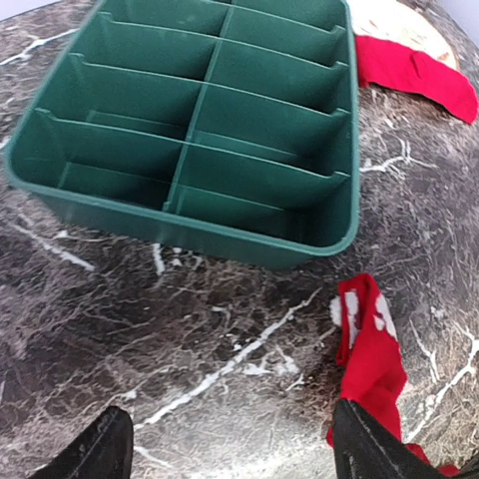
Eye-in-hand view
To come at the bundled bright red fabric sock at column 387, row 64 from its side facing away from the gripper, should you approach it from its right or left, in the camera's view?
right
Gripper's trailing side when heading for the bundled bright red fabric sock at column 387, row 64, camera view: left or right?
left
